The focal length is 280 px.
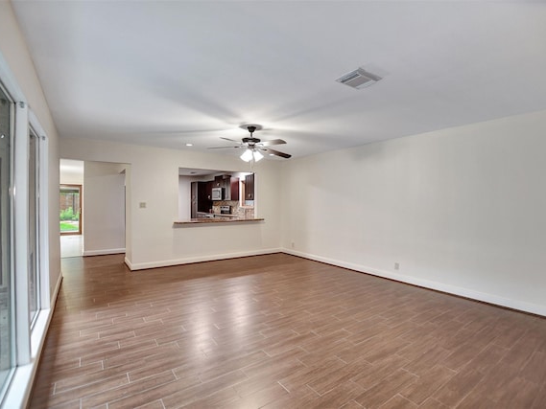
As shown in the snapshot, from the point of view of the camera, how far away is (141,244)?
18.5 feet

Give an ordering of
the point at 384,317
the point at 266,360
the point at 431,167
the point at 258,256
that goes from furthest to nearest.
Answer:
the point at 258,256 → the point at 431,167 → the point at 384,317 → the point at 266,360

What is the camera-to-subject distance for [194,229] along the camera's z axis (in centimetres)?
628

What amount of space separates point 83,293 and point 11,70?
3532mm

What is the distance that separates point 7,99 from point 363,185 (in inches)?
196

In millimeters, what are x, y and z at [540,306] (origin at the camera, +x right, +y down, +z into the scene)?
(3255, 1248, 3347)

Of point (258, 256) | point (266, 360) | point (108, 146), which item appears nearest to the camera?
point (266, 360)

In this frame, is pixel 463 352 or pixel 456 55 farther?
pixel 463 352

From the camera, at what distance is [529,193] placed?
11.2 ft

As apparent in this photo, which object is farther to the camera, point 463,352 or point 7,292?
point 463,352

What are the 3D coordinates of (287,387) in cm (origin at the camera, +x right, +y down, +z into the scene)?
(11, 136, 208)

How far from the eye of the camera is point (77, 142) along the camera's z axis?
5.12m

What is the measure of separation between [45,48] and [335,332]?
3519mm

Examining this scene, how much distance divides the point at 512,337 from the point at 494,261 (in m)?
1.21

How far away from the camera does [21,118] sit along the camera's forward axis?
215cm

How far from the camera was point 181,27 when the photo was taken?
1.85m

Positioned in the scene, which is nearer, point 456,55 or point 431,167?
point 456,55

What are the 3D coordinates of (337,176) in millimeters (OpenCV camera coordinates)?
(1375, -594, 5974)

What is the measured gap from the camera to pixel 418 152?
179 inches

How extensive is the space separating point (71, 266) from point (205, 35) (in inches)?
232

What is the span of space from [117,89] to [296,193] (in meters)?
4.83

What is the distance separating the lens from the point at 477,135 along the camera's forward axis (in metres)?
3.86

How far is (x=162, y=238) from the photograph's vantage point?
588cm
